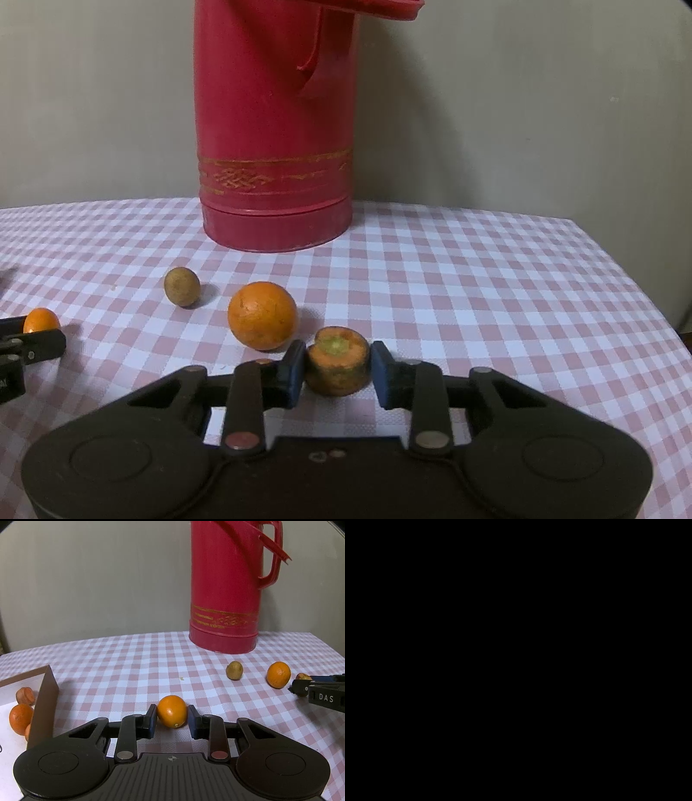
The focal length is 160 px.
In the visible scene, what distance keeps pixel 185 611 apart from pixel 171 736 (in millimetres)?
327

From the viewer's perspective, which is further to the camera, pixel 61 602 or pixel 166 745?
pixel 61 602

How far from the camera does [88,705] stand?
0.186 metres

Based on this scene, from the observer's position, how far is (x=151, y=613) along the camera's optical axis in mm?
392

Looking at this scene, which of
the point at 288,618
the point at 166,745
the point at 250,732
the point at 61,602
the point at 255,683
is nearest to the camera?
the point at 250,732

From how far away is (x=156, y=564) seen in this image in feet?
1.063

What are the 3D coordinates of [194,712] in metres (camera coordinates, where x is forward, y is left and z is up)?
(0.127, -0.018, -0.034)

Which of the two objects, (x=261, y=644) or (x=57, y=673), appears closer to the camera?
(x=57, y=673)

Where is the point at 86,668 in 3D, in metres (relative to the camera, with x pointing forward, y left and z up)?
(0.257, 0.152, 0.002)

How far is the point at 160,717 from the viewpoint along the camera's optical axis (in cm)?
14.5

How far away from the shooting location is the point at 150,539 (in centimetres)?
28.6

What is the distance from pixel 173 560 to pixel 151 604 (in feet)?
0.410

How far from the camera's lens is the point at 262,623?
1.376 feet

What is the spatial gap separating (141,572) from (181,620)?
0.540 ft

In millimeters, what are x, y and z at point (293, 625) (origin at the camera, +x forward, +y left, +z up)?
(422, -411, 153)

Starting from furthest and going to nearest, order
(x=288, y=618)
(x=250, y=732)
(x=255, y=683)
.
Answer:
(x=288, y=618), (x=255, y=683), (x=250, y=732)

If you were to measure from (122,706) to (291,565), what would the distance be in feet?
1.881

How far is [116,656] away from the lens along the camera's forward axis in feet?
0.953

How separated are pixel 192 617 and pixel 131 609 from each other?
166 mm

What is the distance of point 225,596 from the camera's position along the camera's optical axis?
240 mm

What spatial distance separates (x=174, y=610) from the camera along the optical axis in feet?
1.290

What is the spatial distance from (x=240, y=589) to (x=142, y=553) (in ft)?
0.807

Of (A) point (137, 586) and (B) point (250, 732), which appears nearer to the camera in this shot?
(B) point (250, 732)
